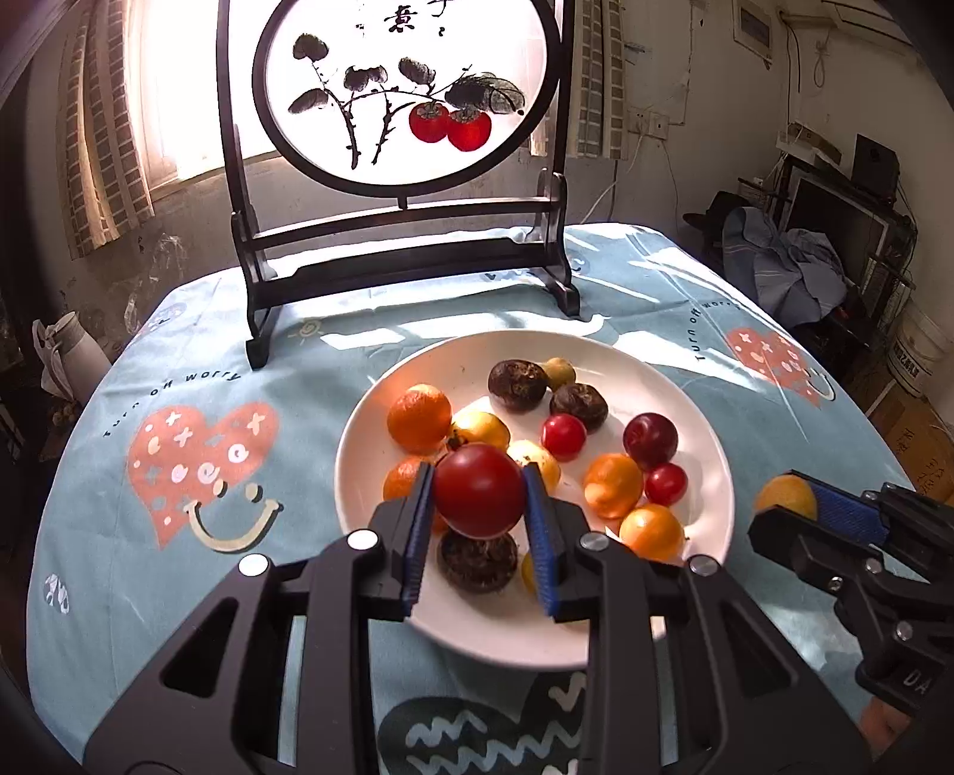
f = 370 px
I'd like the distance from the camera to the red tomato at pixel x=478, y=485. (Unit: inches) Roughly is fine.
Around 4 in
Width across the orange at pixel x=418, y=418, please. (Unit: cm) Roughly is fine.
Around 4 cm
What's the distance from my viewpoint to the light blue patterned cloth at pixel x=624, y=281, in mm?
Around 440 mm
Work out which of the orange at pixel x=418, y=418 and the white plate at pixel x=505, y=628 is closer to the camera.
The white plate
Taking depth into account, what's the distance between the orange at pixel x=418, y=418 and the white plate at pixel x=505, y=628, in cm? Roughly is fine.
Around 13 cm
